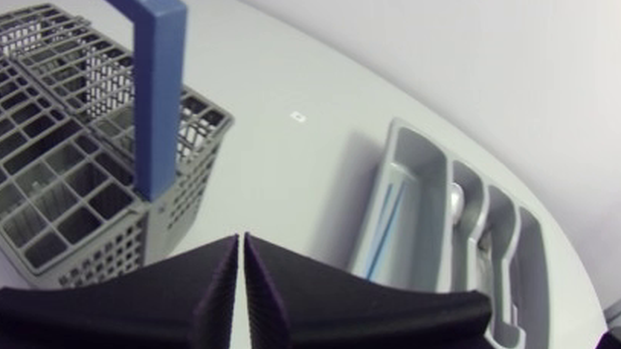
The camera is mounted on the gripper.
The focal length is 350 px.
Query: Is the surface at [240, 136] farther from the camera than the surface at [339, 0], or is it the other way around?
A) the surface at [339, 0]
B) the surface at [240, 136]
Result: A) the surface at [339, 0]
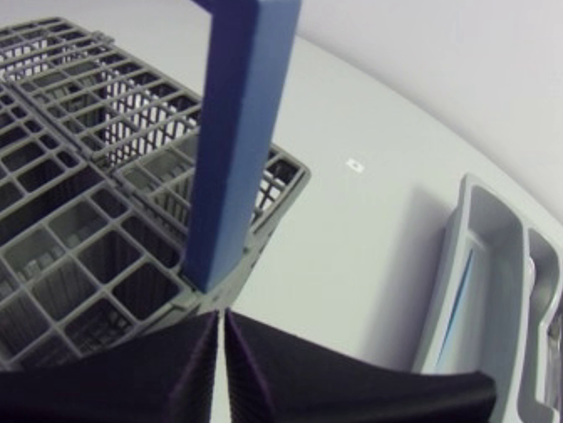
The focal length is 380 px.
Query: Is the surface at [533, 323] farther from the camera than the surface at [2, 108], or is it the other way around?
A) the surface at [2, 108]
B) the surface at [533, 323]
Result: B) the surface at [533, 323]
